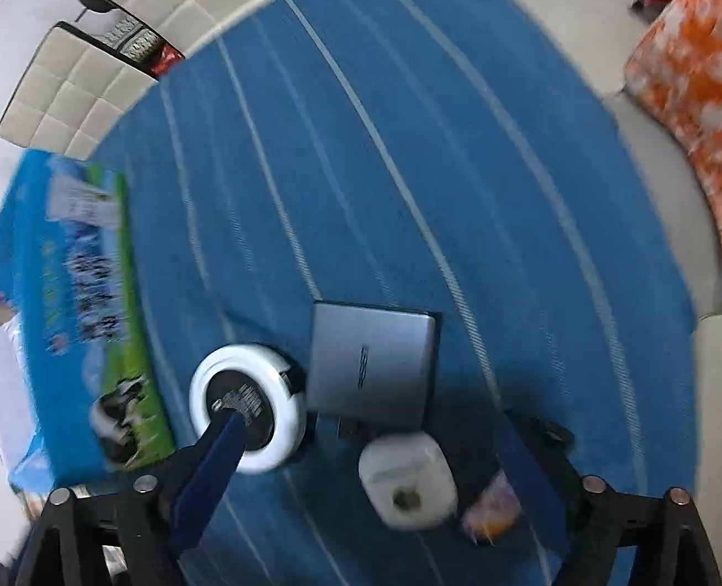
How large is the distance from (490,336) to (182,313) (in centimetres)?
20.0

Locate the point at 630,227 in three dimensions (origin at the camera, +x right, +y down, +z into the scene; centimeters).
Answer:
(13.3, -3.6, 12.7)

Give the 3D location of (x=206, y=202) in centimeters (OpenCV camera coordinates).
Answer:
(-10.4, -6.3, 20.8)

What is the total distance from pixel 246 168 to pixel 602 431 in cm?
25.7

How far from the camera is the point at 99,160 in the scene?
0.26 meters

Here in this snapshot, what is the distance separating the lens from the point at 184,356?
0.22 m

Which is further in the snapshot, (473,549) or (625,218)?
(473,549)

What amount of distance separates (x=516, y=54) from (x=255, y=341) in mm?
229

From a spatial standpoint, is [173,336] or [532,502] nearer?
[532,502]

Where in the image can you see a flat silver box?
[371, 363]

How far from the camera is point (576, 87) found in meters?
0.13

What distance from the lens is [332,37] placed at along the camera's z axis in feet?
0.57

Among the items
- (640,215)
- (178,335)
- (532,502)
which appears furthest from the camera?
(178,335)

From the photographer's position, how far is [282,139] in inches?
7.40

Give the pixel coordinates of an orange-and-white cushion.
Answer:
(719,127)

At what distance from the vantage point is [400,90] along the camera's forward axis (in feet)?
0.54

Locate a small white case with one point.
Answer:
[406, 480]

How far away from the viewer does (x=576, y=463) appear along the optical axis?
5.30 inches

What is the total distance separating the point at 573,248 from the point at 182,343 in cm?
25.0

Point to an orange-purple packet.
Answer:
[490, 507]

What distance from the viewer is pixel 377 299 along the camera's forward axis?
172 millimetres
